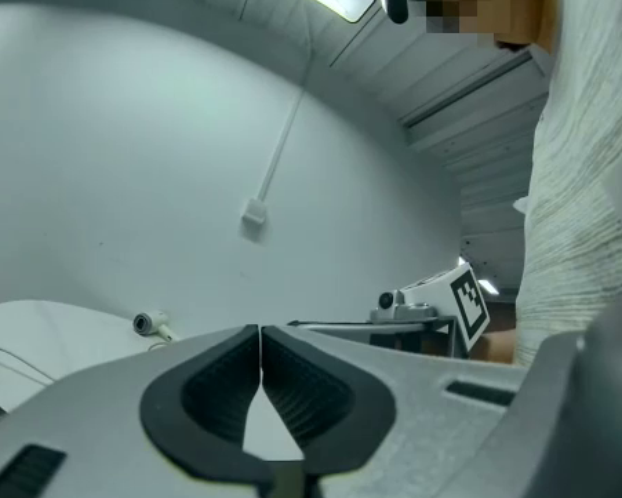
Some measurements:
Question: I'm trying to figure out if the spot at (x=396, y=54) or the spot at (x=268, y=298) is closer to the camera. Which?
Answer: The spot at (x=268, y=298).

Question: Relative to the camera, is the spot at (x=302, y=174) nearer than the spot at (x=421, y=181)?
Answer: Yep.

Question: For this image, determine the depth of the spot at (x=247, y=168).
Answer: 82.9 cm.

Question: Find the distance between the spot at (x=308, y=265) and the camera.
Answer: 96.8 cm.

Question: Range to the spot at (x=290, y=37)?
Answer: 101.8 cm.

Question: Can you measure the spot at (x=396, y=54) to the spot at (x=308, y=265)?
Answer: 147.4 cm.

